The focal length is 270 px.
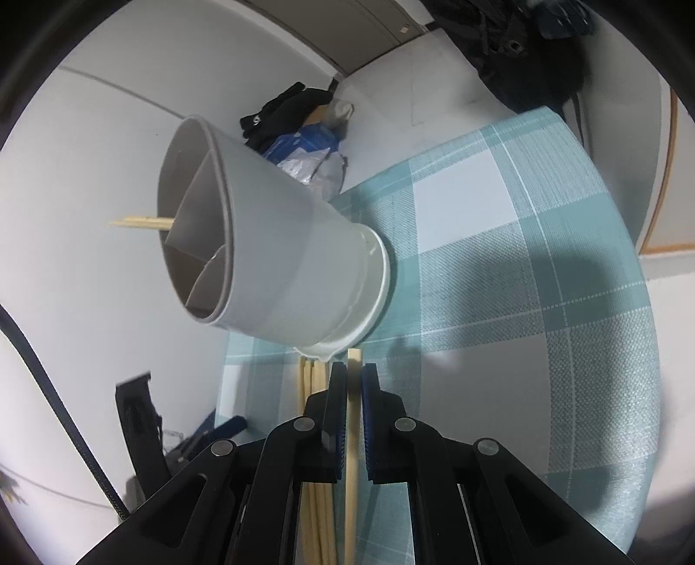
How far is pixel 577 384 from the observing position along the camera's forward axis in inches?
3.56

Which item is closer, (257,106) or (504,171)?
(504,171)

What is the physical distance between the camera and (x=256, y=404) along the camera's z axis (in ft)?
0.868

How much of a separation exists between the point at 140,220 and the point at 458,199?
247mm

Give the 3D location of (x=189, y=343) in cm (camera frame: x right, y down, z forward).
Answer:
(-66.0, 16.4, 91.6)

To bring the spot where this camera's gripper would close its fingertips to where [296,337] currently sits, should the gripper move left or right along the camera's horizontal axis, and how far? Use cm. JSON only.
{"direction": "left", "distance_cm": 3.8}

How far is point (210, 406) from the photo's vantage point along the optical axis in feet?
3.100

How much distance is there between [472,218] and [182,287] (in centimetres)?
21.3

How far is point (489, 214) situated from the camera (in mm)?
153

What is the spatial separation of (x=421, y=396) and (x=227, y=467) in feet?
0.391

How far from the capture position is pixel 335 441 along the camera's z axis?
0.073 m

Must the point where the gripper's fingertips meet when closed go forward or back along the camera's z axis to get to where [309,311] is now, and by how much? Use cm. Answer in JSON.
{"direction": "forward", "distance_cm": 2.7}

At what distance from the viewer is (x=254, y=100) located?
120.4cm

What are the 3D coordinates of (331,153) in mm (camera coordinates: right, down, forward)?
(-109, -701, 1124)

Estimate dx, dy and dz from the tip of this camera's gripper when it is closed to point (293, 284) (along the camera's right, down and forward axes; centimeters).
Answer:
(-3.4, -4.6, 1.3)

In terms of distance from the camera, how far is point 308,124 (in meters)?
1.053

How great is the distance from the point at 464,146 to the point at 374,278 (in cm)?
13.8

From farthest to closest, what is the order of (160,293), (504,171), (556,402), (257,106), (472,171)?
(257,106) > (160,293) > (472,171) > (504,171) > (556,402)

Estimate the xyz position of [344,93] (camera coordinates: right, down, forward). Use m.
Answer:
(-0.082, -1.603, 1.606)

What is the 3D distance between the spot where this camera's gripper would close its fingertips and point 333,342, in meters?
0.057

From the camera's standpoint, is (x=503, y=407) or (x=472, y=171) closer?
(x=503, y=407)

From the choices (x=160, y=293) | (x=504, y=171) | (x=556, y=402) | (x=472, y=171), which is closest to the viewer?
(x=556, y=402)

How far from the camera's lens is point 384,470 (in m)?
0.064

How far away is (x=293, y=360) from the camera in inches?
9.63

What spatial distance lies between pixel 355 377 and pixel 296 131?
1.259m

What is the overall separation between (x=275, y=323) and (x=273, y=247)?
0.045m

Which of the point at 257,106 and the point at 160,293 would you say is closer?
the point at 160,293
